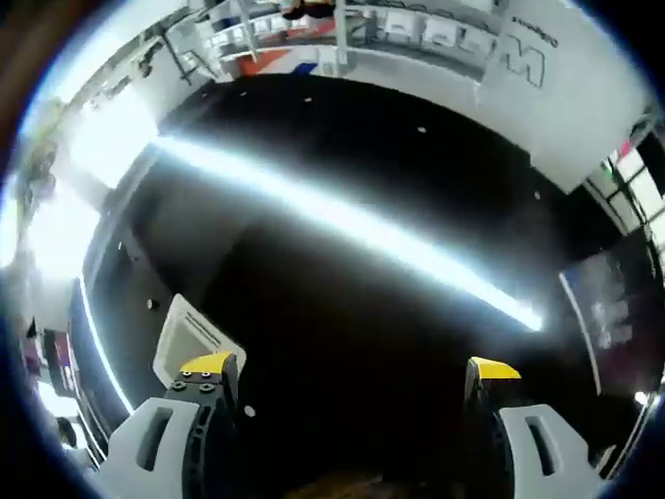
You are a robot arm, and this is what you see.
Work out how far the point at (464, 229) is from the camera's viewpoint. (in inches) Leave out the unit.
66.1
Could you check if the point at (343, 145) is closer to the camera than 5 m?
Yes.
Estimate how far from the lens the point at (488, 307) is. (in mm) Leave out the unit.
1416
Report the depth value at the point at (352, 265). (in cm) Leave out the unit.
170.5
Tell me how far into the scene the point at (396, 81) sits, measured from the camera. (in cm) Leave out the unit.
219.4
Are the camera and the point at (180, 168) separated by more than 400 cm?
No.
